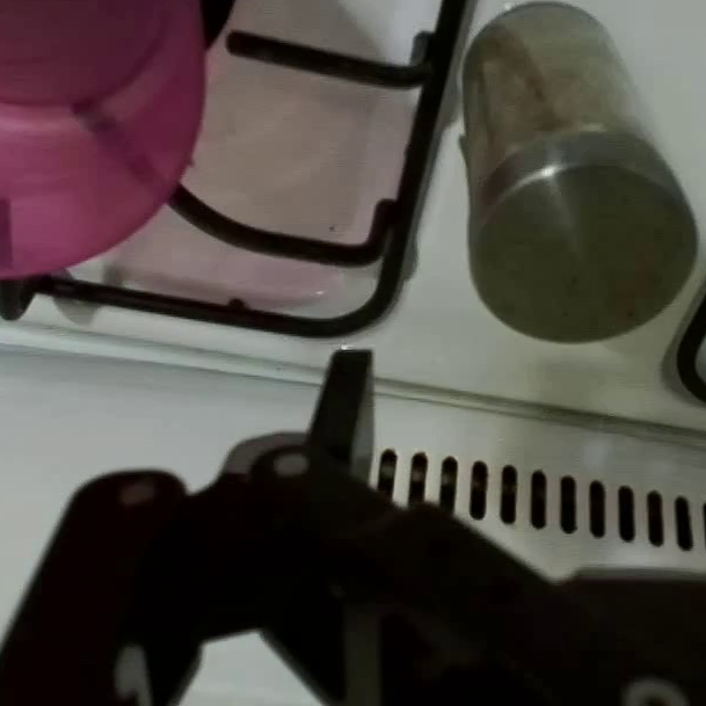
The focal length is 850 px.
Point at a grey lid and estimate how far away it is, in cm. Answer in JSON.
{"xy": [583, 228], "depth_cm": 16.4}
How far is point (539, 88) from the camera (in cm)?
18.2
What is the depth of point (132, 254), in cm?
28.9
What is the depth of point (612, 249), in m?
0.166
